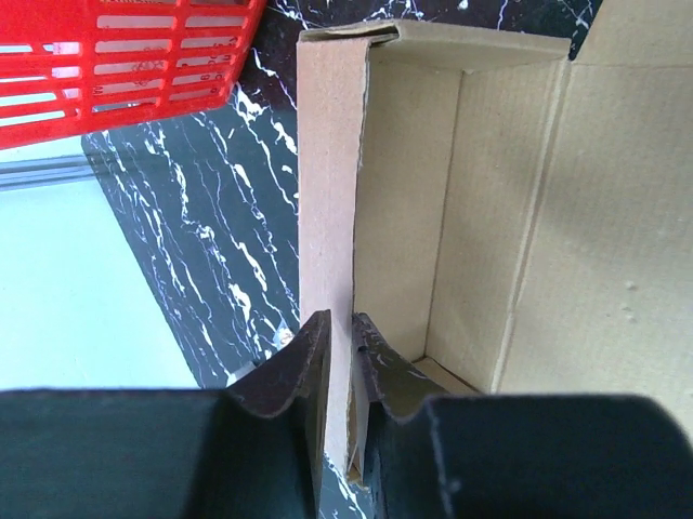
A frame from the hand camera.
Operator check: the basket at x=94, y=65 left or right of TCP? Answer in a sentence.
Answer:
To grasp the basket at x=94, y=65, the jaws have to slide left.
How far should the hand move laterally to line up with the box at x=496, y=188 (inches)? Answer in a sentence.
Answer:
The side offset from the fingertips to the box at x=496, y=188 works out to 2.9 inches to the right.
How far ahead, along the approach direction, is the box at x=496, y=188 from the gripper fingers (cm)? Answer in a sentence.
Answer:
The forward distance from the fingertips along the tool axis to the box at x=496, y=188 is 7.7 centimetres.
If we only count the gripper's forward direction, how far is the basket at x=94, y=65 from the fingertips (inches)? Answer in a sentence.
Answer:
Ignoring sideways offset, the basket at x=94, y=65 is ahead of the fingertips along the tool axis by 6.0 inches.
